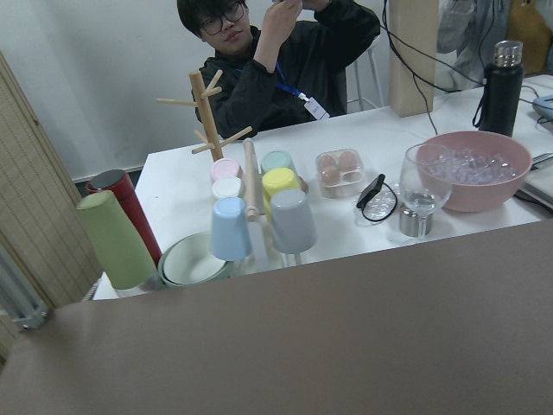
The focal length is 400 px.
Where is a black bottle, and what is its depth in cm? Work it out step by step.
Location: (504, 73)
Edges: (486, 83), (519, 89)
Span in pixels = sqrt((519 - 486)^2 + (89 - 83)^2) = 34 px
True span ≈ 6.4 cm
Depth = focal length * true span / span in pixels = 400 * 6.4 / 34 = 75.3 cm
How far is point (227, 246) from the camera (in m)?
0.627
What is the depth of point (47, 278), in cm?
149.5
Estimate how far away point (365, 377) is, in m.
0.428
